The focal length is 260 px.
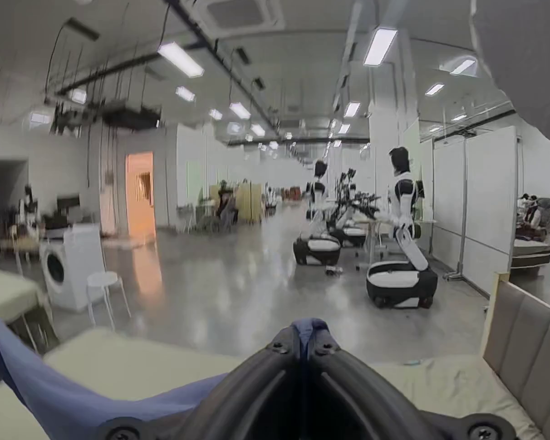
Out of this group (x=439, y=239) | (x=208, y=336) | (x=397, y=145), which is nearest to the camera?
(x=208, y=336)

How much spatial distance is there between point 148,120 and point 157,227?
3200mm

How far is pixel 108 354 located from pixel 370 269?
244.7 cm

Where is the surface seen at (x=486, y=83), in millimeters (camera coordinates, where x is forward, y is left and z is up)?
(5859, -6921, 4698)

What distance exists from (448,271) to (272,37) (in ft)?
22.353

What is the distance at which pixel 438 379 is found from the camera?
72.2 cm

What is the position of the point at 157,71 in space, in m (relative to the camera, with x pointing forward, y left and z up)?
(7.187, 4.021, 4.877)

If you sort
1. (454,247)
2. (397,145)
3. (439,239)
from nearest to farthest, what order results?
(454,247) → (439,239) → (397,145)

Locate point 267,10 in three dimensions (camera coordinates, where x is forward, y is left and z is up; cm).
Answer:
(240.6, 15.6, 246.4)

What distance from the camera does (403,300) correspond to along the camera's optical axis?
7.222 feet

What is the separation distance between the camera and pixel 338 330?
206.5cm

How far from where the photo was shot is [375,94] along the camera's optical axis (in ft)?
17.751

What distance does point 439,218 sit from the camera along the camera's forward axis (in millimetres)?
3436

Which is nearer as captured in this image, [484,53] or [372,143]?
[484,53]

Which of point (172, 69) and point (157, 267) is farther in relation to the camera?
point (172, 69)

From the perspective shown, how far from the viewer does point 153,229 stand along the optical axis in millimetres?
7702

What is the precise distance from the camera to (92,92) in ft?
18.527

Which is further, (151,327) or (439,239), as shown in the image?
(439,239)

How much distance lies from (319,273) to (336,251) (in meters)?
0.496

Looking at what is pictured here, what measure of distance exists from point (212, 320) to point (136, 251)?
375.1 centimetres

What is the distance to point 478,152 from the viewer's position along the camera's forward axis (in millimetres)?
2253

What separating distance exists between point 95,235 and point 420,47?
8.260 metres

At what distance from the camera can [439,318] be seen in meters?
1.946
